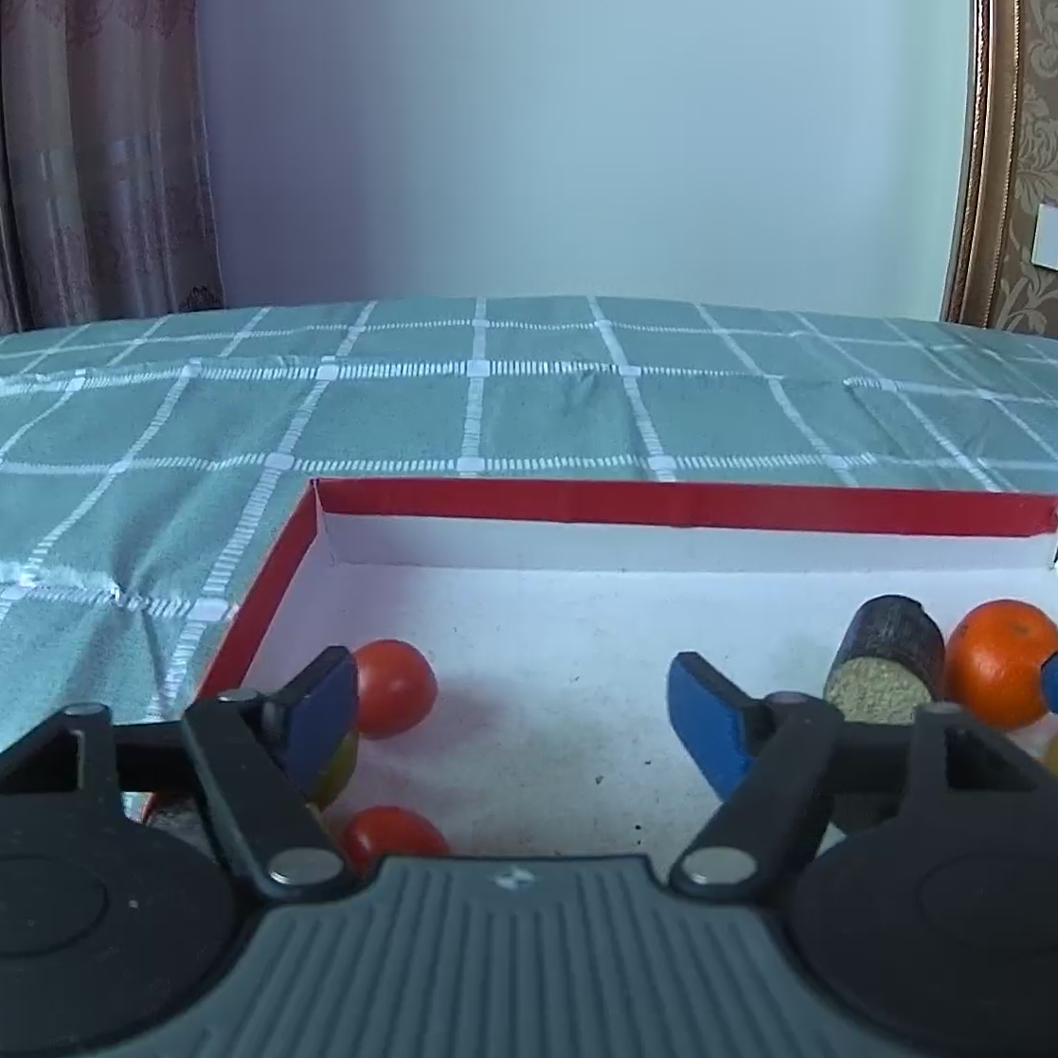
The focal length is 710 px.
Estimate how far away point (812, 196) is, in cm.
90.9
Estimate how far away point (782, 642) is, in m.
0.22
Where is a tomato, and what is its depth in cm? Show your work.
Location: (399, 686)
Edges: (394, 639), (397, 733)
Size in the image = √((397 - 394)² + (733 - 639)²) = 94 px
Physical size ≈ 2.6 cm
Depth = focal length · physical size / size in the image = 710 · 2.6 / 94 = 19.6 cm
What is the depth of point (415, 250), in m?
1.10
